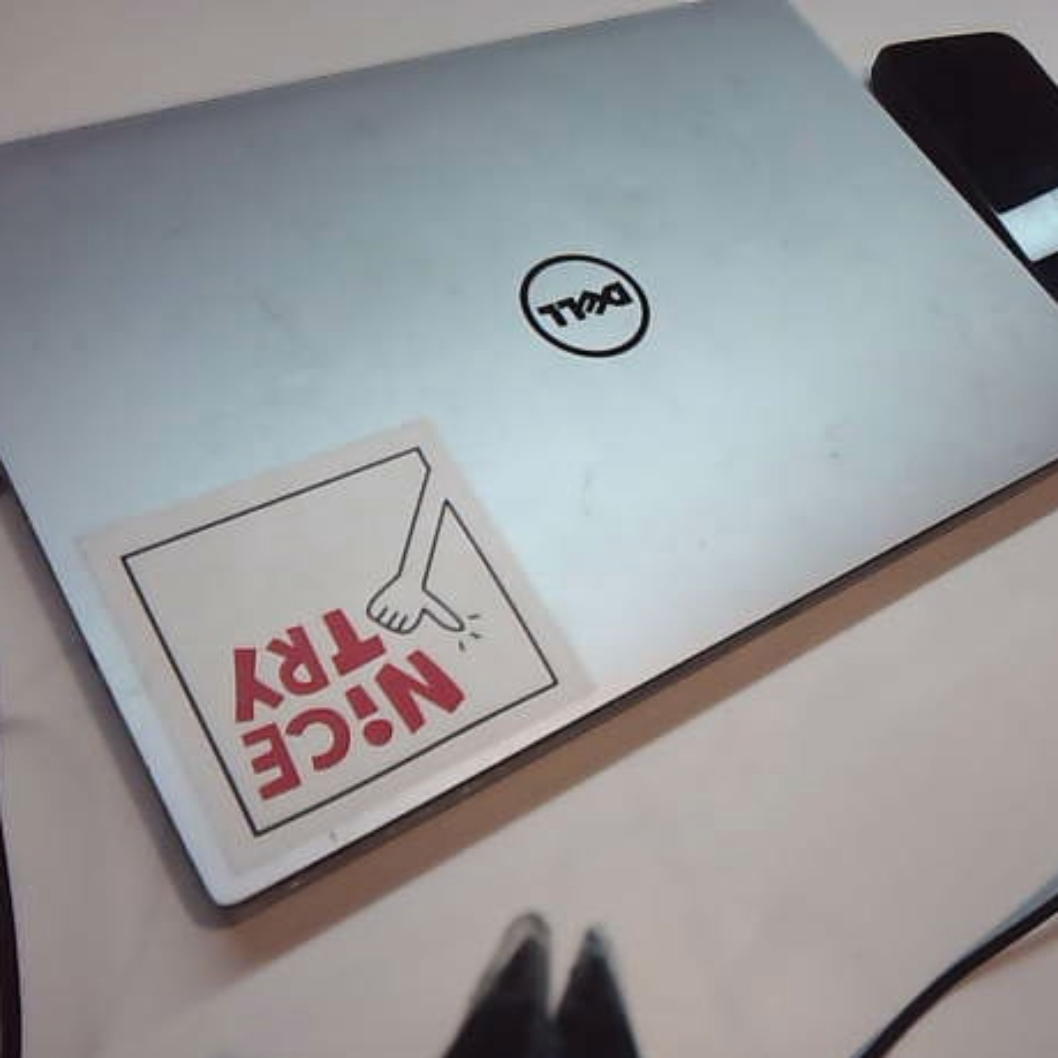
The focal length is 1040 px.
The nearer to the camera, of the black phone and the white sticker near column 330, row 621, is the white sticker.
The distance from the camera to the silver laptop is 11.5 in.
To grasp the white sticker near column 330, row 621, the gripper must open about 3.5 in.
